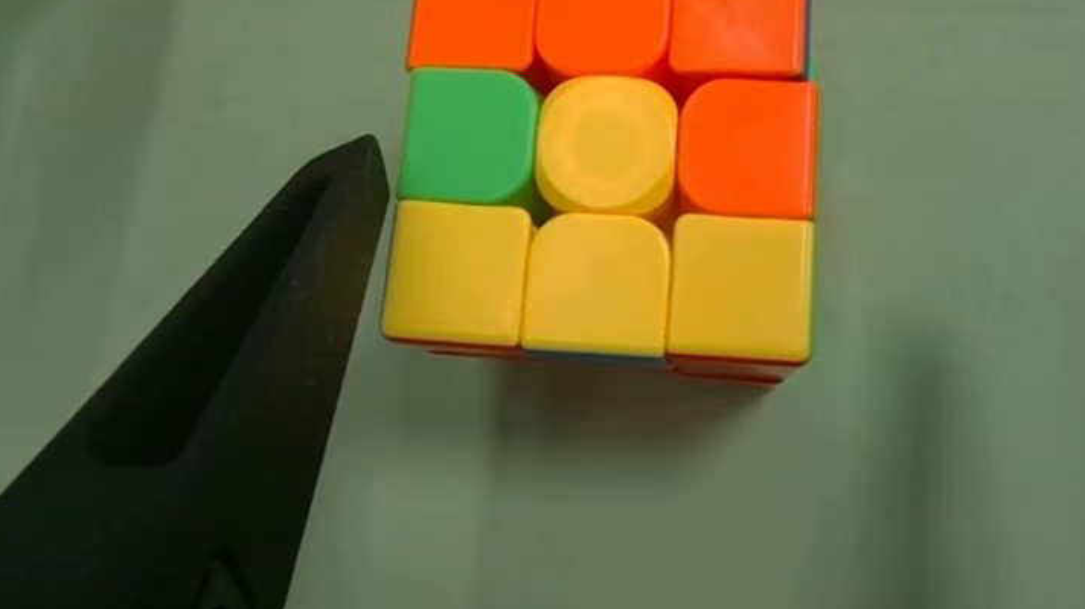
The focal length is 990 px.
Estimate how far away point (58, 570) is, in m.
0.065
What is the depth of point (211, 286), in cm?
9.2
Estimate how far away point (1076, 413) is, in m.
0.170
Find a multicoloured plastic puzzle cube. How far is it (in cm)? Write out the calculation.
Location: (602, 145)
Endpoints: (403, 154), (816, 167)
Span in pixels = sqrt((816 - 403)**2 + (167 - 154)**2) = 413 px
Real span ~ 5.4 cm
Depth = focal length * real span / span in pixels = 990 * 5.4 / 413 = 12.9 cm
